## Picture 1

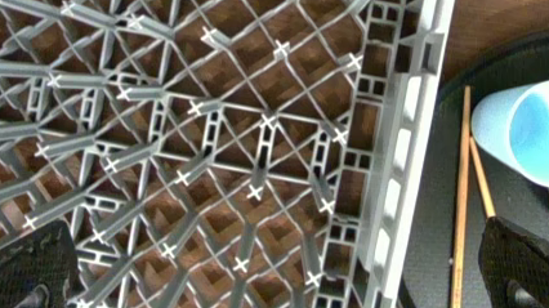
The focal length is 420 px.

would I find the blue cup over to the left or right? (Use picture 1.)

right

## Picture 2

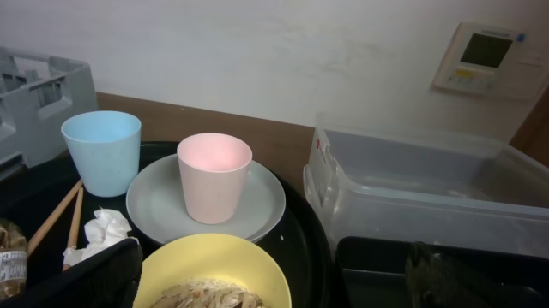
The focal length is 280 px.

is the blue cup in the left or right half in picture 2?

left

